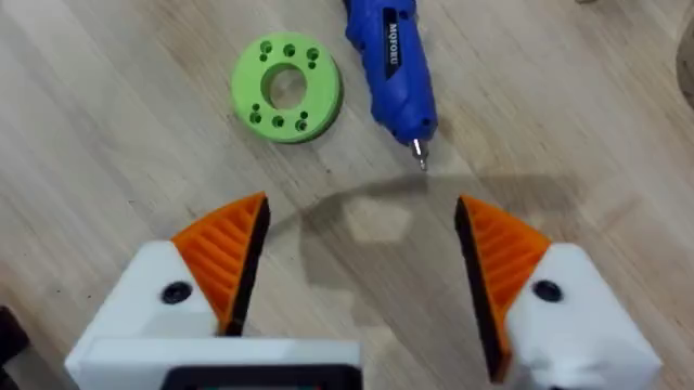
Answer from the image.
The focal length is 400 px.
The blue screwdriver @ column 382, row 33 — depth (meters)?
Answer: 0.287 m
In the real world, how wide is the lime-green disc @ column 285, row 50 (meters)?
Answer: 0.089 m
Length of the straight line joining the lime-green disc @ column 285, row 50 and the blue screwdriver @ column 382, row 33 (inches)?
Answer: 3.2 in
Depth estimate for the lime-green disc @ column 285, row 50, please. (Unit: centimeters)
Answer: 32.0 cm
